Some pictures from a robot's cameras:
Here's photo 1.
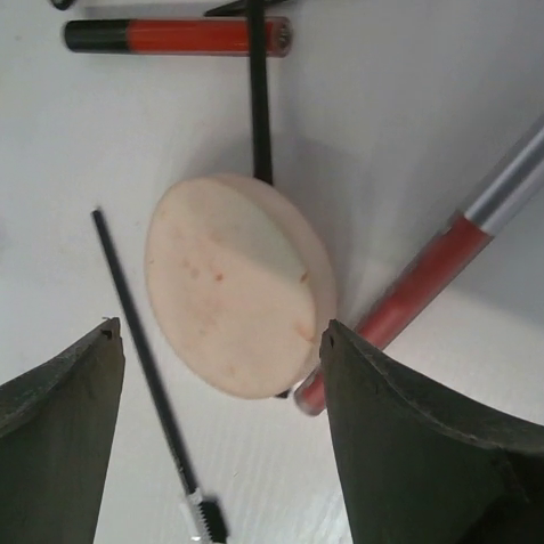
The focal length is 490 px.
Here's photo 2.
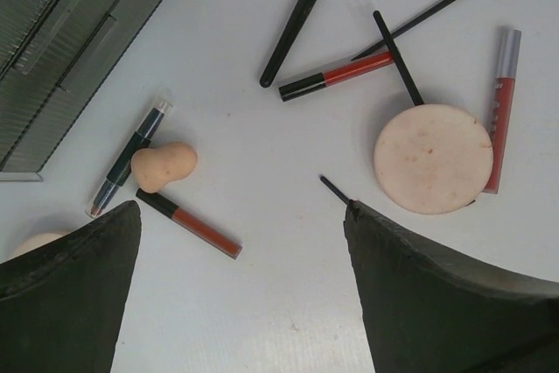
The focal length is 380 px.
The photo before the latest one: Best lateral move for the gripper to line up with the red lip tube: left.
